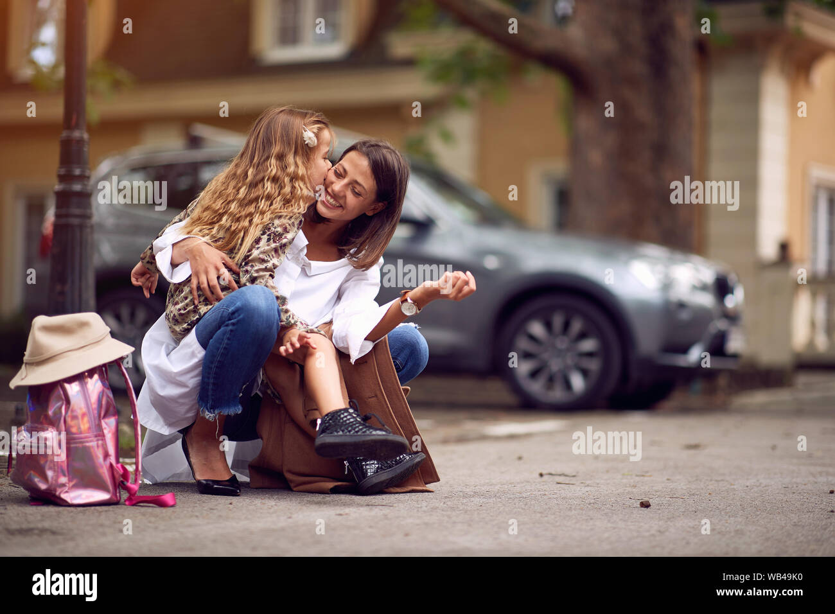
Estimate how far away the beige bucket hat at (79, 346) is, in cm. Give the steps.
Edges: (9, 386), (133, 348)
True size ≈ 39.0 cm
Size in pixels = √((133 - 9)² + (386 - 348)²) = 130 px
Focal length ≈ 1180 px
Depth = focal length × true size / size in pixels = 1180 × 39.0 / 130 = 354.0 cm
